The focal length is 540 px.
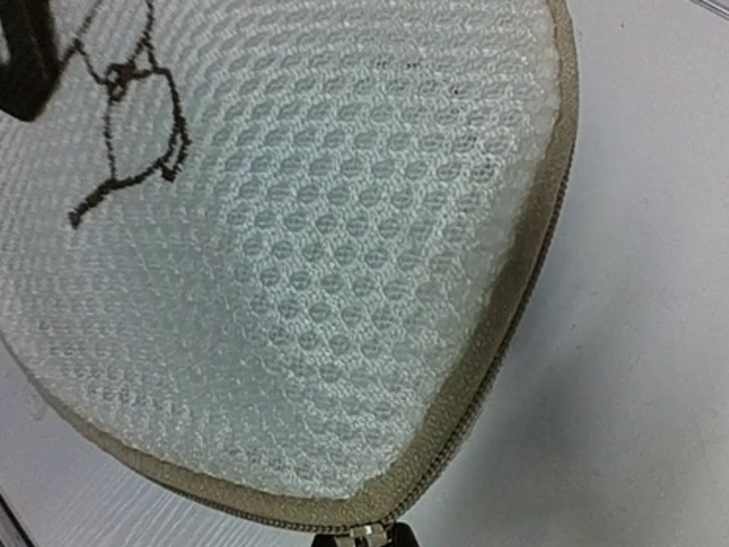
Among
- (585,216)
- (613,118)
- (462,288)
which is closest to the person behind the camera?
(462,288)

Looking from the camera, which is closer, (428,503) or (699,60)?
(428,503)

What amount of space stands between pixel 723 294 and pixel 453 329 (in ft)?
0.96

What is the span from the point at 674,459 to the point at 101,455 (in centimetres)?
33.4

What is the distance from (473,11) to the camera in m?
0.09

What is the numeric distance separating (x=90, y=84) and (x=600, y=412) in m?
0.28

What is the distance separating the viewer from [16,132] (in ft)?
0.37

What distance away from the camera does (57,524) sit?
0.893 feet

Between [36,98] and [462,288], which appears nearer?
[462,288]

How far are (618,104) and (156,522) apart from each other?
421mm

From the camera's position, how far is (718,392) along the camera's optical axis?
26.2cm

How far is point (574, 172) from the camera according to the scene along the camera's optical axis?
34.0 centimetres

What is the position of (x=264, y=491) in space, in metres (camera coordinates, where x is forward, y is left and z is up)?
(0.083, 0.016, -0.036)

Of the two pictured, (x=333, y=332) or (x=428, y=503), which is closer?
(x=333, y=332)

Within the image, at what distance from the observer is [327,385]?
0.279 ft

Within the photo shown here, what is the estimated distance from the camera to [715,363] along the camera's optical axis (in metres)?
0.27

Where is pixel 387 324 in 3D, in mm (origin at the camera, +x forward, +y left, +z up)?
(86, -4, -8)

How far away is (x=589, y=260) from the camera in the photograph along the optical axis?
12.21 inches

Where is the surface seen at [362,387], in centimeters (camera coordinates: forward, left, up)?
(8.4, 0.0, -1.8)

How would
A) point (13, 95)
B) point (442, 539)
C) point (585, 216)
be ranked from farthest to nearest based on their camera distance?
point (585, 216)
point (442, 539)
point (13, 95)

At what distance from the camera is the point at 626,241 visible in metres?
0.31

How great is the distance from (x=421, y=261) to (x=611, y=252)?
0.873 feet

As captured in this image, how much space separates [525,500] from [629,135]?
0.852 ft
